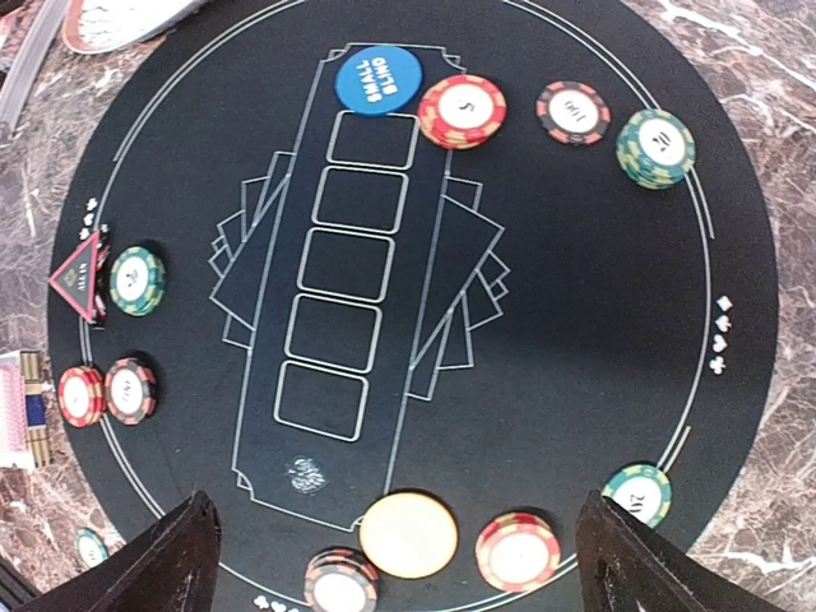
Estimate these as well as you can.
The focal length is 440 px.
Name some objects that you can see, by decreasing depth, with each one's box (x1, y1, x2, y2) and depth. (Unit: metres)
1. green poker chip: [75, 529, 110, 569]; 0.236 m
2. green poker chip: [110, 246, 166, 316]; 0.232 m
3. black round poker mat: [48, 0, 778, 612]; 0.218 m
4. red poker chip: [419, 121, 482, 150]; 0.213 m
5. black poker chip: [537, 82, 611, 145]; 0.205 m
6. yellow round disc: [360, 492, 458, 579]; 0.199 m
7. green poker chip: [616, 108, 696, 190]; 0.186 m
8. green poker chip: [602, 464, 672, 528]; 0.182 m

